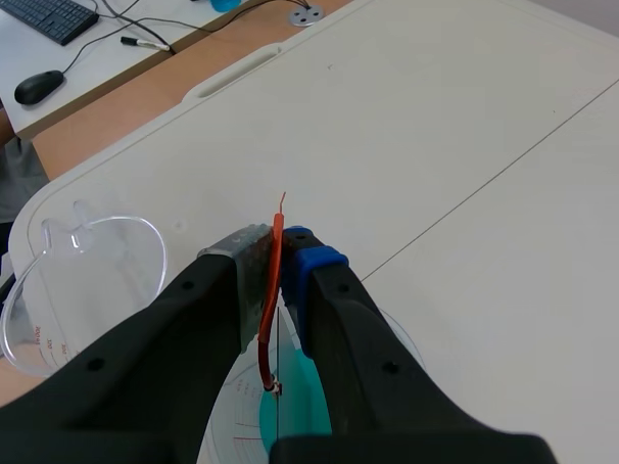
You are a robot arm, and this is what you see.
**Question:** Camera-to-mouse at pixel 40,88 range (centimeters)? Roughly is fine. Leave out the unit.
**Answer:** 82

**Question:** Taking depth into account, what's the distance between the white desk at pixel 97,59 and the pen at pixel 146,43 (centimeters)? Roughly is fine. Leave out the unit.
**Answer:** 11

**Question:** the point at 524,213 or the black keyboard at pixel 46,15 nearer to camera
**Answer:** point at 524,213

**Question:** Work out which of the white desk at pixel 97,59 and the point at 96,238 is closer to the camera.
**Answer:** point at 96,238

